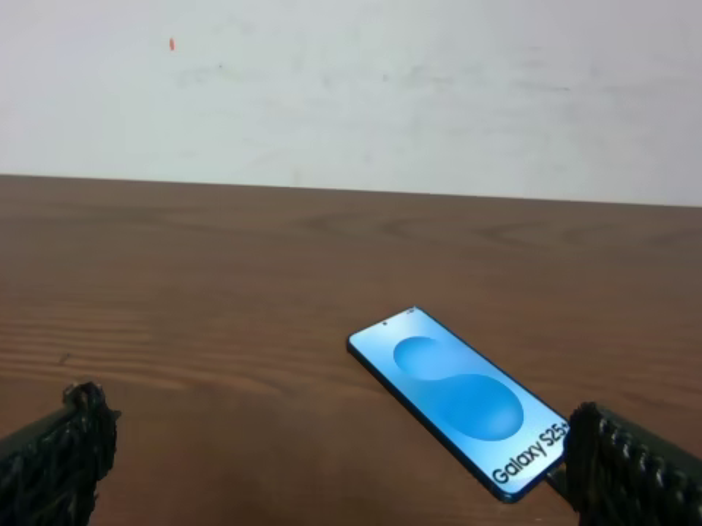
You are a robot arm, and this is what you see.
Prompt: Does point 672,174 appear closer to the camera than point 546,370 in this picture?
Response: no

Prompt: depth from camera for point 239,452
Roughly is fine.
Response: 11 inches

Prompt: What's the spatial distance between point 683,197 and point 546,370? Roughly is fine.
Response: 17 inches

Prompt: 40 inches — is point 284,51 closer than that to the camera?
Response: yes

